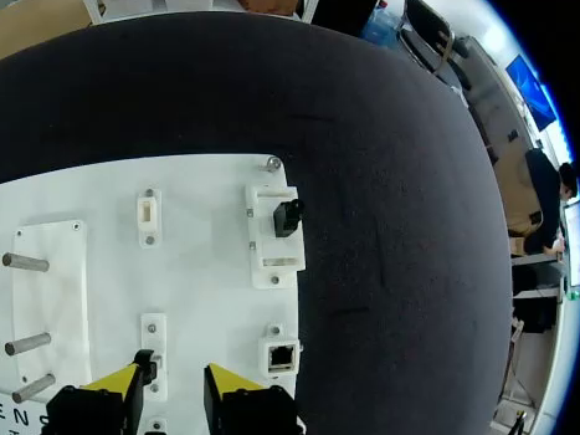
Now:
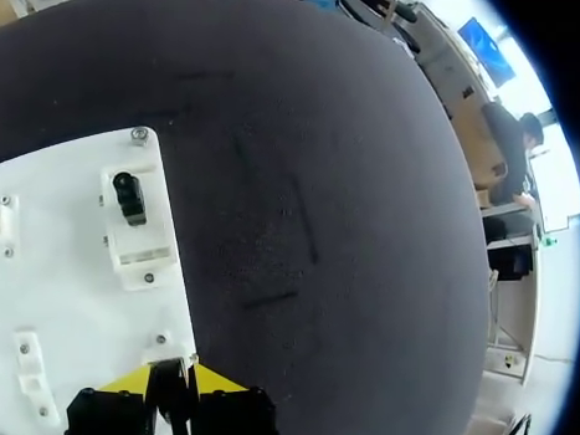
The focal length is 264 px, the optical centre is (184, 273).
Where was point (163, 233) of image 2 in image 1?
[296, 246]
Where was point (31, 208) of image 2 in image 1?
[173, 205]
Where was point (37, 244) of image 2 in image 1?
[178, 237]
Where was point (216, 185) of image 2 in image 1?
[322, 215]
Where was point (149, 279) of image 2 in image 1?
[275, 281]
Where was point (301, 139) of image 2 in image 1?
[381, 186]
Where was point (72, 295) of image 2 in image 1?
[207, 286]
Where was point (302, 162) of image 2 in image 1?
[381, 205]
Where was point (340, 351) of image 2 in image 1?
[391, 360]
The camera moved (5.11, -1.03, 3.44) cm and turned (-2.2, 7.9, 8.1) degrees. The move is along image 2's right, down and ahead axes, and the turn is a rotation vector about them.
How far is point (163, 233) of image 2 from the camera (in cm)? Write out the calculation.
Match in image 1: (296, 246)
Lens distortion: too large to triangulate
Estimated depth ≈ 11.6 cm
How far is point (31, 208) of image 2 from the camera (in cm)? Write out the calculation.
Match in image 1: (173, 205)
Lens distortion: too large to triangulate
Estimated depth ≈ 13.0 cm
